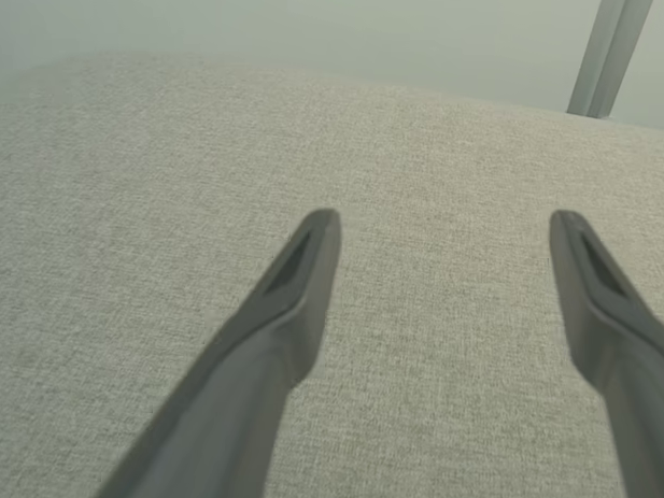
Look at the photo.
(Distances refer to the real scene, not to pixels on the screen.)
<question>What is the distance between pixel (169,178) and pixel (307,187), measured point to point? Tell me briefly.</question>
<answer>Straight-line distance, pixel (169,178) to pixel (307,187): 73 mm.</answer>
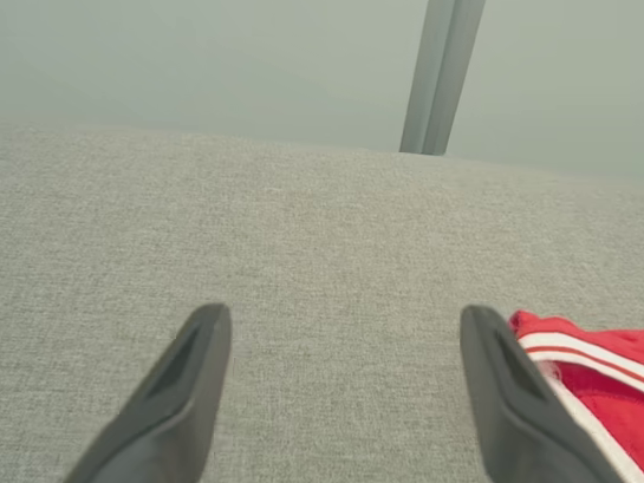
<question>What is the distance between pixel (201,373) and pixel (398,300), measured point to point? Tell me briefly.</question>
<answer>Straight-line distance, pixel (201,373) to pixel (398,300): 193 mm.</answer>
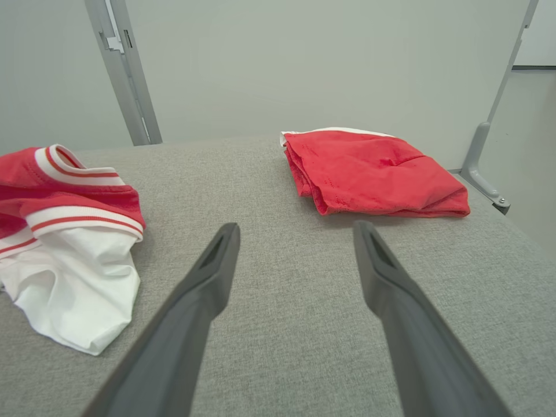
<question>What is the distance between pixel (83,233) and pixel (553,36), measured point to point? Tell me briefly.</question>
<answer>Straight-line distance, pixel (83,233) to pixel (553,36): 4041 mm.</answer>
